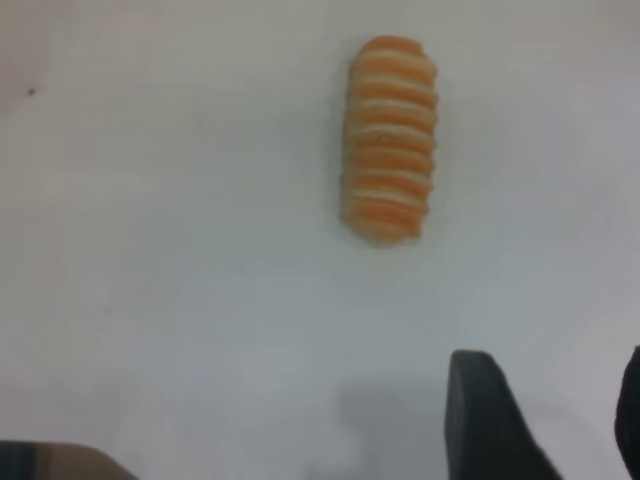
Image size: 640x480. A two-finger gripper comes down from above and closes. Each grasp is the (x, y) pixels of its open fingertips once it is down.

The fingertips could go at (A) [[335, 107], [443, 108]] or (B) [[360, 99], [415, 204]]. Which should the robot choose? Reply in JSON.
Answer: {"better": "A", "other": "too_narrow"}

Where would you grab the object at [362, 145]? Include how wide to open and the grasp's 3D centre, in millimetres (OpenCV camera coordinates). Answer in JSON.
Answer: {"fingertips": [[328, 139], [449, 149]], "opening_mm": 84, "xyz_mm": [51, -70, 422]}

